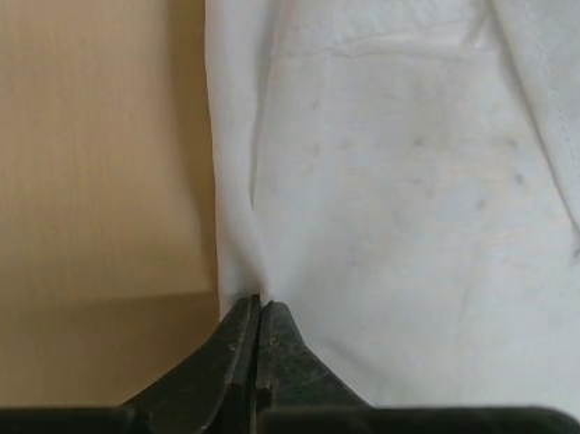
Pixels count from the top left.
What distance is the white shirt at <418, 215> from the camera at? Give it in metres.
0.150
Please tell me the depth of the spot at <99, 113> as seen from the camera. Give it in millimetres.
119
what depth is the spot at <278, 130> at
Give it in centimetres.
13.5
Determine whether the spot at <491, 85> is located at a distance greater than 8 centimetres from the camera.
Yes
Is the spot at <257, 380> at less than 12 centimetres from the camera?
Yes
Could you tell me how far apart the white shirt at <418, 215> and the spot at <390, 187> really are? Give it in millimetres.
12
